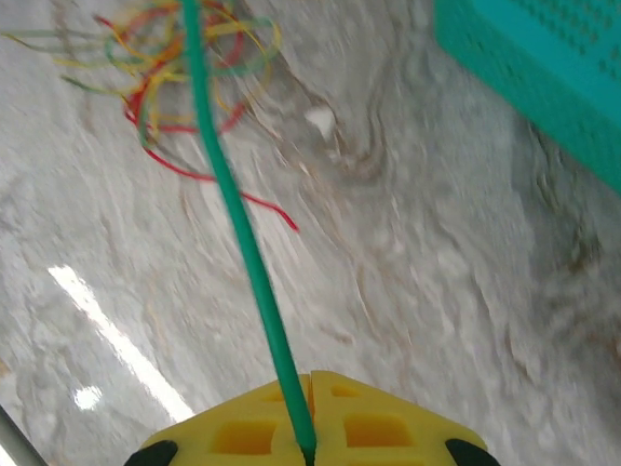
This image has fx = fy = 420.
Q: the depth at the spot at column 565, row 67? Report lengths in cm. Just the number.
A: 19.1
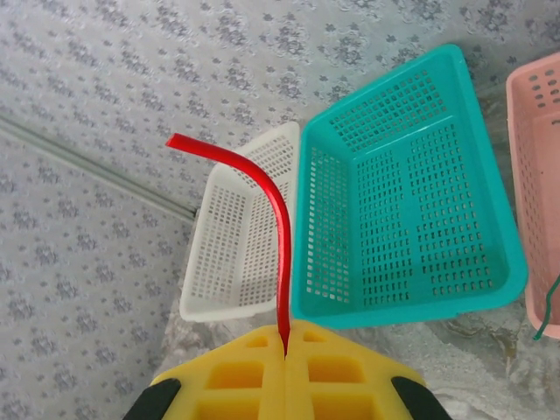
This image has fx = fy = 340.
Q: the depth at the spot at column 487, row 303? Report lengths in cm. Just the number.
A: 29.3
